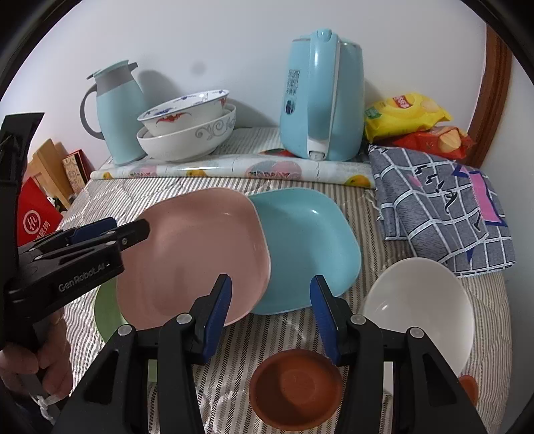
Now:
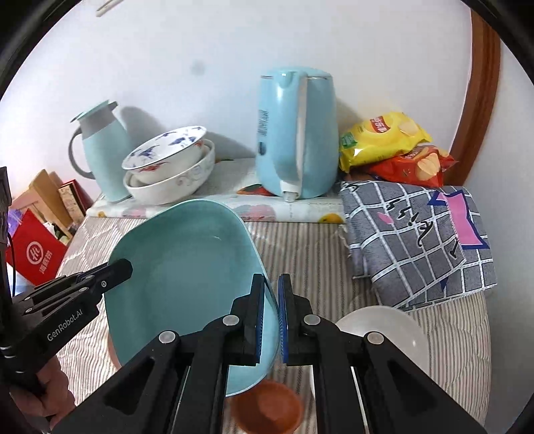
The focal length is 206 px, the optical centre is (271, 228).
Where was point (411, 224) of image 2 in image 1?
[437, 191]
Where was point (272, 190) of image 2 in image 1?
[297, 152]
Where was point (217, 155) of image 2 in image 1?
[237, 120]
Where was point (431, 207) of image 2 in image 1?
[455, 178]
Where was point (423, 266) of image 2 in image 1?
[452, 231]
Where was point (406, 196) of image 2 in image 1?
[432, 163]
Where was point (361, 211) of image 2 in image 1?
[393, 169]
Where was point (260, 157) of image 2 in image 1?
[287, 116]
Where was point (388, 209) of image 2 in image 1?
[416, 173]
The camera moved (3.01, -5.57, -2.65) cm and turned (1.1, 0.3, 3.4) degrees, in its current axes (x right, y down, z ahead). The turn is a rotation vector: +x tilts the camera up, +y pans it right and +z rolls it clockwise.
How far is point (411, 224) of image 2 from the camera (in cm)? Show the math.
Match in image 1: (437, 191)
Lens distortion: too large to triangulate
Estimated depth: about 24.2 cm
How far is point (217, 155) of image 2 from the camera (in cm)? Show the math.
Match in image 1: (237, 120)
Lens distortion: too large to triangulate
Estimated depth: about 46.3 cm
